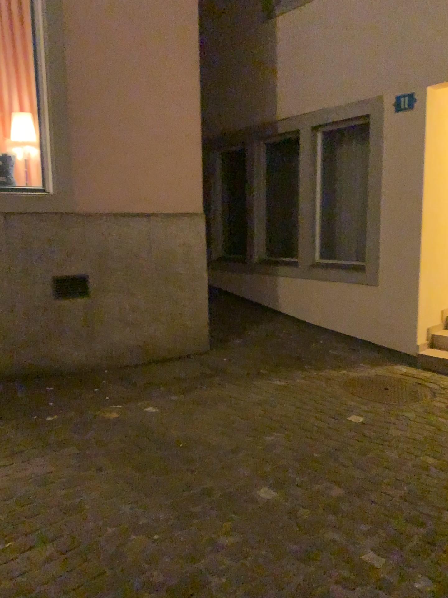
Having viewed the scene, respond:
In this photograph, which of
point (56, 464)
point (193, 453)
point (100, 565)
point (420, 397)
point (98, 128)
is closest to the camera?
point (100, 565)

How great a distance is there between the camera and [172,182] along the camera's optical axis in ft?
15.7

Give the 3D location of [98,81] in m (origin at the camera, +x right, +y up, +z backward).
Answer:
(-1.08, 1.81, -4.27)

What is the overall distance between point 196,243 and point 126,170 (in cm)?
97

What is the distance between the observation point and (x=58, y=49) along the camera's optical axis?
4082 mm

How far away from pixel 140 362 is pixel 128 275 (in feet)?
2.68

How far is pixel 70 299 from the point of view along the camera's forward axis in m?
4.32

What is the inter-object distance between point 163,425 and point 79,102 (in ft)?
9.14

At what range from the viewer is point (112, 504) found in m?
2.34

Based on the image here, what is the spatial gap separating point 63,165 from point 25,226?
61 cm

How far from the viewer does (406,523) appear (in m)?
2.31

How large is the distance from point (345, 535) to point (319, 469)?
1.83 ft

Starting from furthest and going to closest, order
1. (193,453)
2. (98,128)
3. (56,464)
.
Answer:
(98,128) → (193,453) → (56,464)

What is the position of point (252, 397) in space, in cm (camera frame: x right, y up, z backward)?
(22, -80, -381)

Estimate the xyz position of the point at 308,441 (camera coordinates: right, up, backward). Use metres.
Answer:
(0.53, -0.93, -3.09)

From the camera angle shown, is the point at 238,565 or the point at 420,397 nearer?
the point at 238,565

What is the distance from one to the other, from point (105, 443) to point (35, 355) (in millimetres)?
1589

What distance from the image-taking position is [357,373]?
4.43 m

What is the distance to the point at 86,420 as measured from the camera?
3.28 metres

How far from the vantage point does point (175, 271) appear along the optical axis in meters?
4.85

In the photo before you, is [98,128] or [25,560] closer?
[25,560]

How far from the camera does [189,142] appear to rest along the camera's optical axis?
485cm

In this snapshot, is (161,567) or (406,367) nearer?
(161,567)
